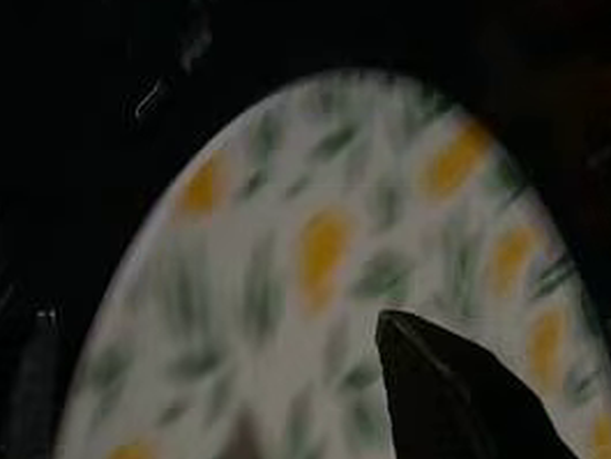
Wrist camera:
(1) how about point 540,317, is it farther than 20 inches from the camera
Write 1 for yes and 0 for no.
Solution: 0
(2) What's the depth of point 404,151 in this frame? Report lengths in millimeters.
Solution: Roughly 220 millimeters.
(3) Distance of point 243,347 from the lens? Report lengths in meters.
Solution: Looks like 0.162 meters.
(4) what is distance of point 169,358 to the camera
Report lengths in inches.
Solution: I'd say 5.7 inches.
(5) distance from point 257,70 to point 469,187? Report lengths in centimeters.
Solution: Somewhere around 8.0 centimeters.
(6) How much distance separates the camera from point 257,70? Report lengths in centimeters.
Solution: Point 257,70 sits about 18.3 centimeters away.
